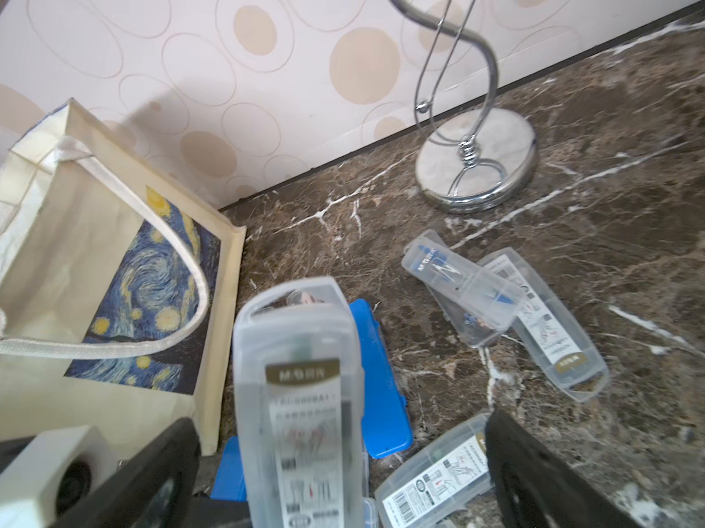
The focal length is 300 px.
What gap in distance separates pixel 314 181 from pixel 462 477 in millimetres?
451

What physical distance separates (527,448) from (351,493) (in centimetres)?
7.2

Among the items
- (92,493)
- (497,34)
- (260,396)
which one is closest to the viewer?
(92,493)

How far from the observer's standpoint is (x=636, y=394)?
0.801ft

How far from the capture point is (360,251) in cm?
42.5

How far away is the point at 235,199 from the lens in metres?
0.666

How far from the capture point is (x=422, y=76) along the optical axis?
0.436 metres

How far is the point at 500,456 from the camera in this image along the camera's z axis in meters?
0.088

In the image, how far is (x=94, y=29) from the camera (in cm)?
38.5

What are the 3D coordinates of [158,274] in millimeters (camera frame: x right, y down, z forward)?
(-241, 12, 356)

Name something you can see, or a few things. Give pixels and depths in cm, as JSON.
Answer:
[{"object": "printed sheet", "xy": [301, 393], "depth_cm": 9.7}]

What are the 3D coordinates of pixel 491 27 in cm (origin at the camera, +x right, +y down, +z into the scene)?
(18.2, -29.0, 39.5)

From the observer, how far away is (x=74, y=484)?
10.8 centimetres

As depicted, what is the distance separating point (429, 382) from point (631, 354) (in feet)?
0.548

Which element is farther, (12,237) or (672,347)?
(12,237)

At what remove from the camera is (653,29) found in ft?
1.198

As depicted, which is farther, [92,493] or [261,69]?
[261,69]

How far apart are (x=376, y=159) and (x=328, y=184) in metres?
0.090
